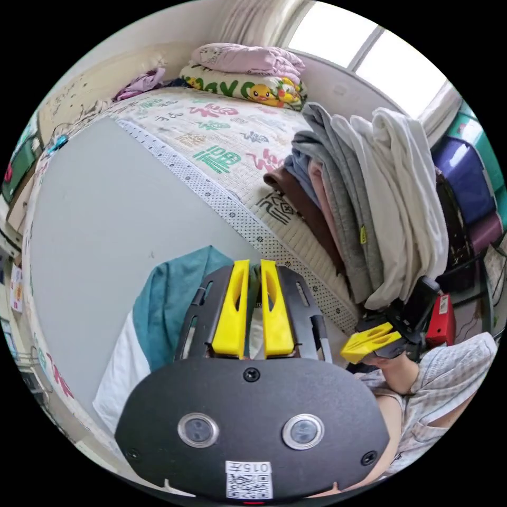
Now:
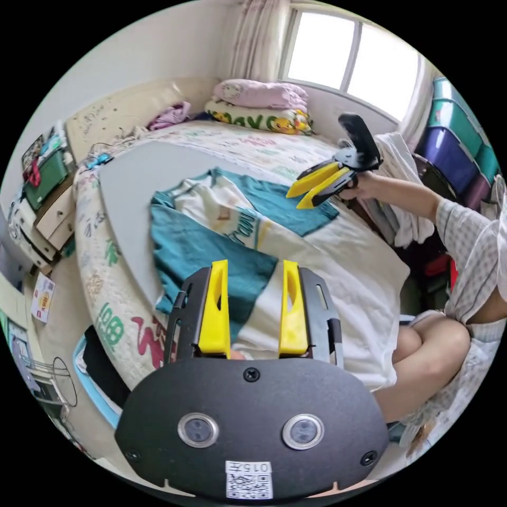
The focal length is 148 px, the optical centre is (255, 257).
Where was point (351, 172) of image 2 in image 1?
moved
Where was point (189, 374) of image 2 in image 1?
on the gripper
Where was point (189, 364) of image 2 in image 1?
on the gripper
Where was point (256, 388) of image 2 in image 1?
on the gripper
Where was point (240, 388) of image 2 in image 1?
on the gripper
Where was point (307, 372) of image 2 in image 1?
on the gripper
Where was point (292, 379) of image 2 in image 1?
on the gripper
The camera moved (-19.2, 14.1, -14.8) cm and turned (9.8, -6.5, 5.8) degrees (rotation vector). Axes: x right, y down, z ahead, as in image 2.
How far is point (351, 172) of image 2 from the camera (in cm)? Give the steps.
In image 1: it moved, so can't triangulate
Depth ≈ 18.6 cm
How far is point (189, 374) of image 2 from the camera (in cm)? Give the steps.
In image 1: it moves with the camera, so can't triangulate
Depth ≈ 4.2 cm
